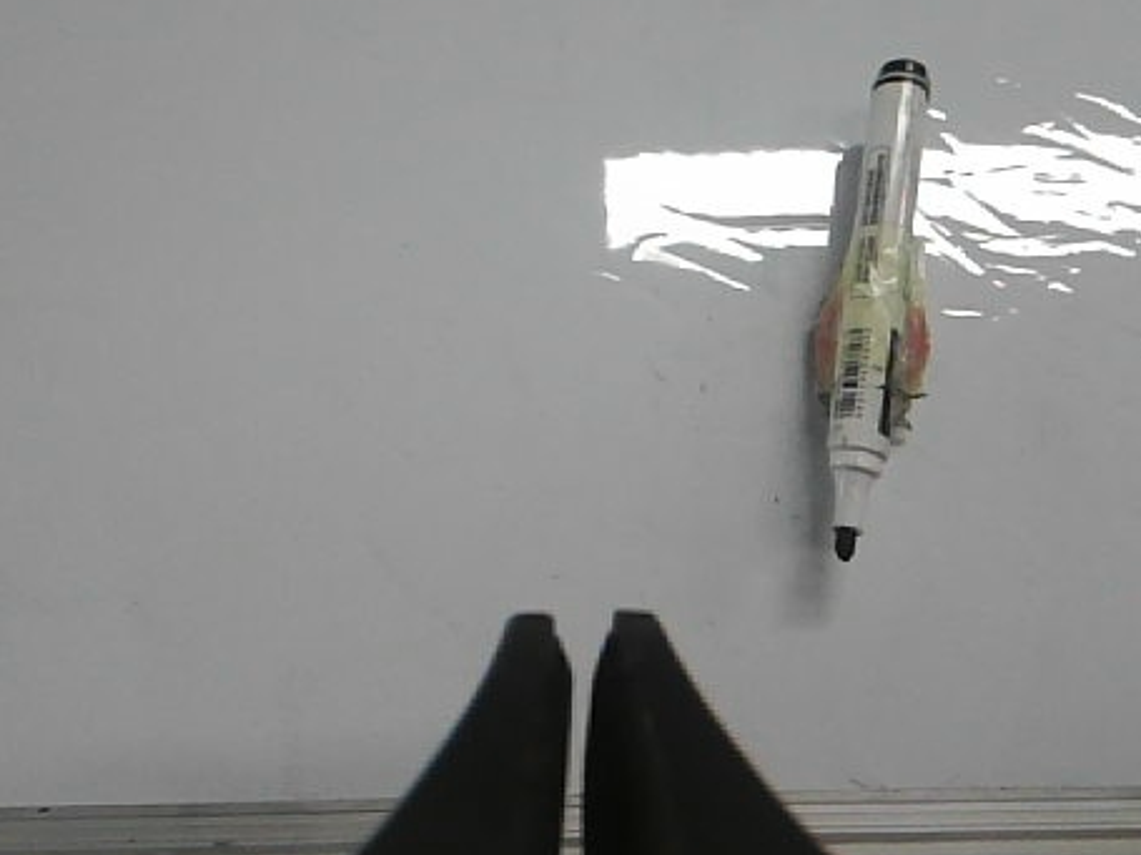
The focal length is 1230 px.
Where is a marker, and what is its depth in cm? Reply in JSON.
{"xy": [876, 299], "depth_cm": 30.9}
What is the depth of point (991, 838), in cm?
28.5
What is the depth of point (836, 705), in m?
0.296
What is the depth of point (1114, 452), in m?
0.322
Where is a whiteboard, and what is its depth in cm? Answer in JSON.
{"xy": [254, 327], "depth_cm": 32.6}
